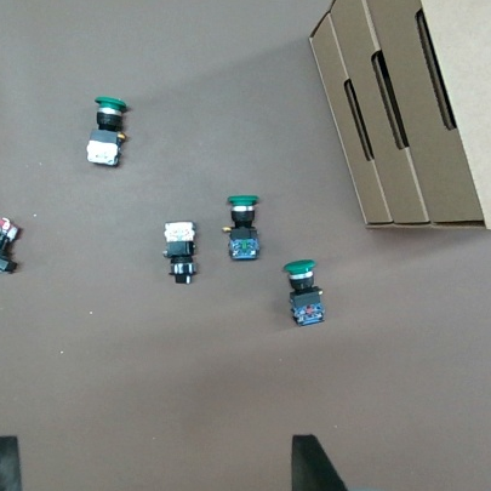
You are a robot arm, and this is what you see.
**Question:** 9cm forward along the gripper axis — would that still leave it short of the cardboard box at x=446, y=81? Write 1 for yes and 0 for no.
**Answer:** 1

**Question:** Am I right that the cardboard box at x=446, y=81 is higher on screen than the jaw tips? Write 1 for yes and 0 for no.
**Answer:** 1

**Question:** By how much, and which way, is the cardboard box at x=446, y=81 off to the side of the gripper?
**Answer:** right: 19.9cm

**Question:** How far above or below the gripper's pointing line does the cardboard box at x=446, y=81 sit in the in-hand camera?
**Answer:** up: 18.1cm

